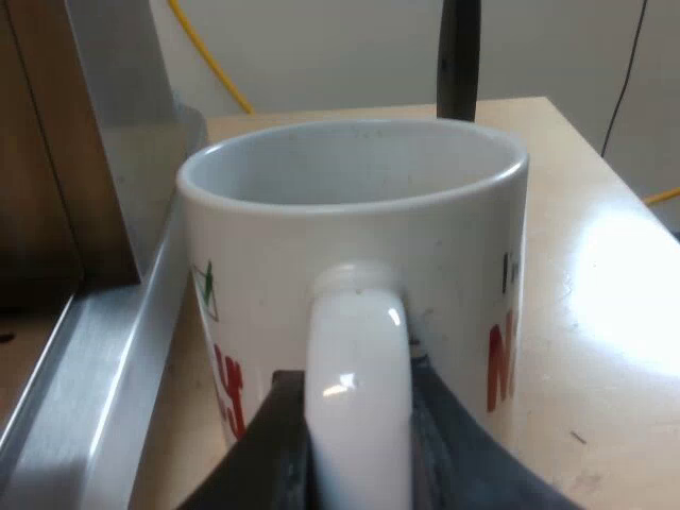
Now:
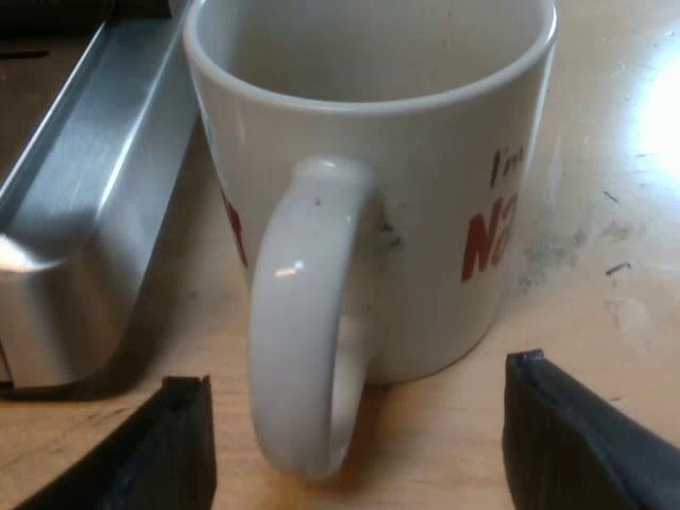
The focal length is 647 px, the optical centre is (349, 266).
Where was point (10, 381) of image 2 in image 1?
out of view
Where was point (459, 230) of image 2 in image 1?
moved
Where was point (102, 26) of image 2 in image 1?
[71, 298]
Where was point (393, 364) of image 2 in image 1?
out of view
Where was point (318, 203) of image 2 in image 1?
moved
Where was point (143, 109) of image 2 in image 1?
[112, 394]
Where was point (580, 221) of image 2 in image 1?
[551, 466]
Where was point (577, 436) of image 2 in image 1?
on the gripper
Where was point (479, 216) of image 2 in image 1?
moved
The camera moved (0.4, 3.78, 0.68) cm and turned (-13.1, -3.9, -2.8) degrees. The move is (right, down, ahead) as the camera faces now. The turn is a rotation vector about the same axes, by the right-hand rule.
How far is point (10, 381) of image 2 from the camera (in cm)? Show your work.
Same point in image 1: out of view, so can't triangulate
Estimated depth ≈ 17.4 cm
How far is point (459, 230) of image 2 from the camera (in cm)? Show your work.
Same point in image 1: it moved, so can't triangulate
Estimated depth ≈ 14.8 cm
